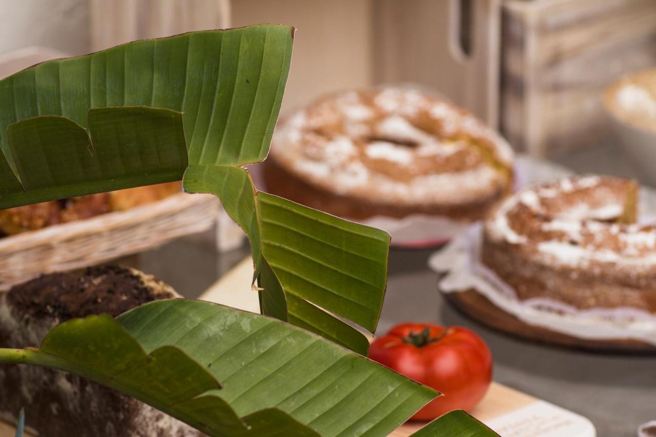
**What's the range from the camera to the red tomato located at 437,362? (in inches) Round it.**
About 38 in

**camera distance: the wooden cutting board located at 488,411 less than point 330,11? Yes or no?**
Yes

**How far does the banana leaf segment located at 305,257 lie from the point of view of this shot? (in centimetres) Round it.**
About 75 cm

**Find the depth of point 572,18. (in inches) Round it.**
About 62 in

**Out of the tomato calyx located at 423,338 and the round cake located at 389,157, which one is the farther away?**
The round cake

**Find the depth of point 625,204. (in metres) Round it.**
About 1.25 m

